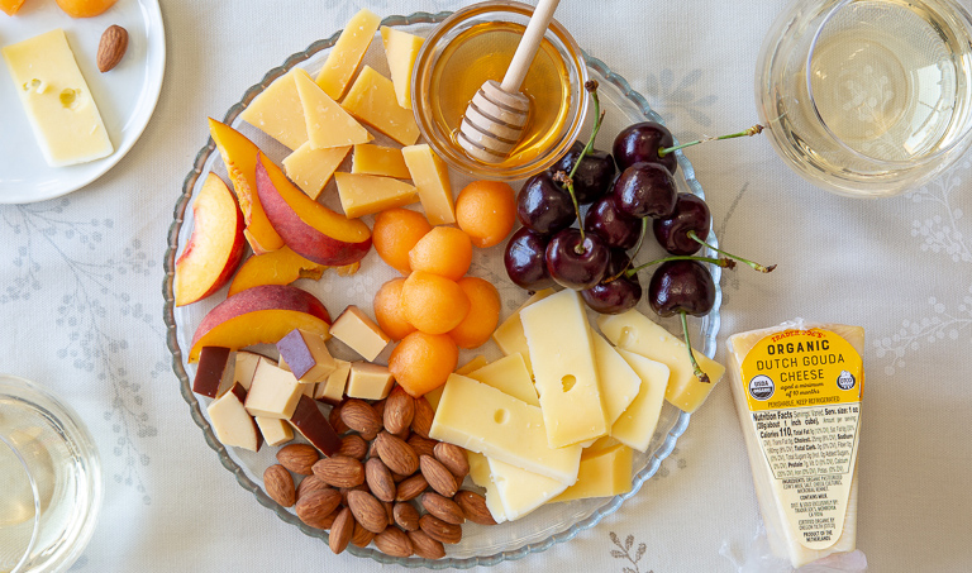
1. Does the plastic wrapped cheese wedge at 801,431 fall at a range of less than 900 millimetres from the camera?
Yes
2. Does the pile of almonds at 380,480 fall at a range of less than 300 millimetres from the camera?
No
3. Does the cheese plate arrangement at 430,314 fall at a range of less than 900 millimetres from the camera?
Yes
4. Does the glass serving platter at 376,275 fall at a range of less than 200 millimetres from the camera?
No
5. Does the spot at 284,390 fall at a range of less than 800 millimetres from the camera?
Yes
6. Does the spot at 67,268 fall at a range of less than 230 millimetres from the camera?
No
